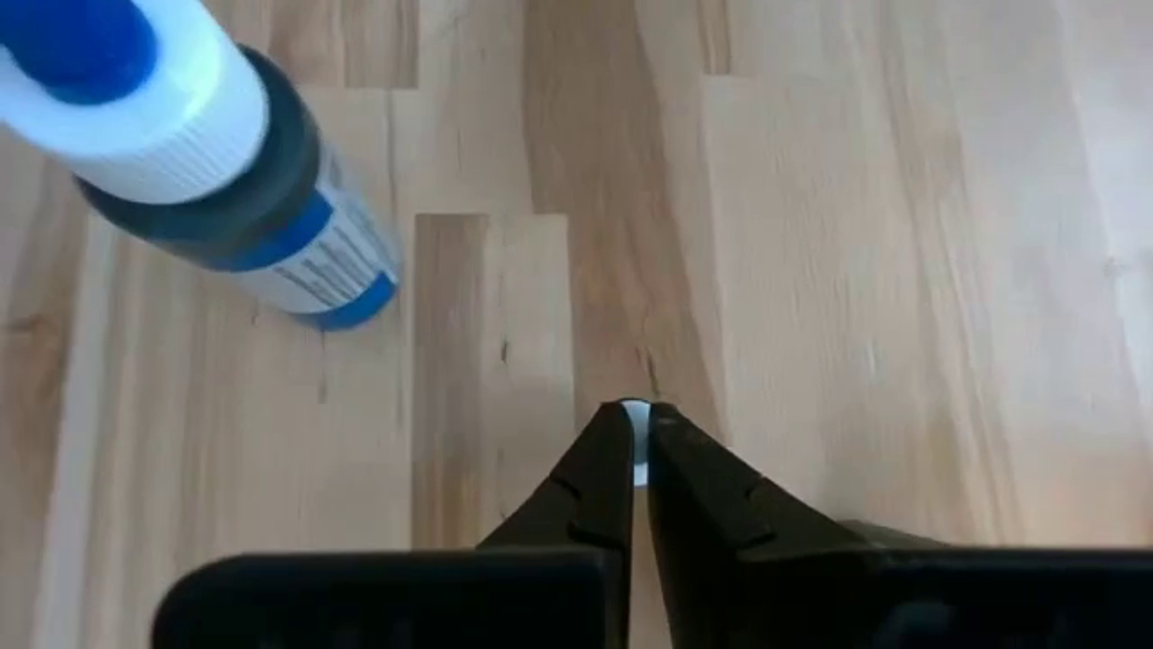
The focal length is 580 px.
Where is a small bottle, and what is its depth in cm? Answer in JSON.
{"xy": [157, 107], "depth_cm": 6.8}
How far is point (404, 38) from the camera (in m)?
0.173
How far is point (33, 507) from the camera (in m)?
0.141
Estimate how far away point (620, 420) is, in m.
0.095
